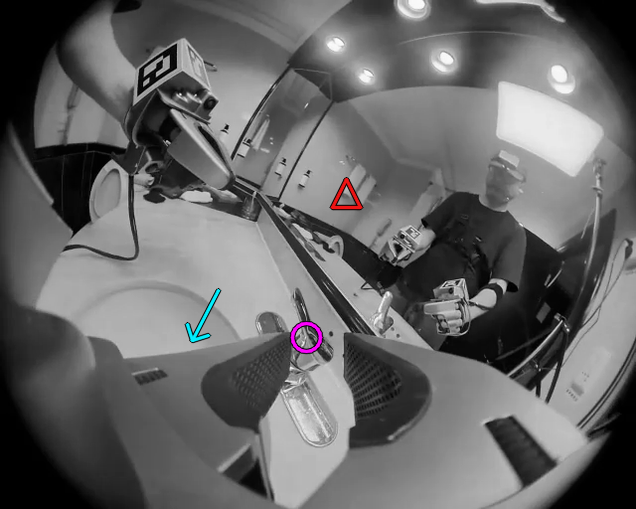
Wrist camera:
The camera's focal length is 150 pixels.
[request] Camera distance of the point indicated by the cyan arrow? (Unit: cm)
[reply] 18.0
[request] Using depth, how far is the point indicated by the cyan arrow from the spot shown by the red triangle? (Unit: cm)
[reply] 173.6
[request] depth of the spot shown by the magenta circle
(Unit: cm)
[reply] 17.6
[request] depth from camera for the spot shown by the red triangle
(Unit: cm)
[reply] 160.6
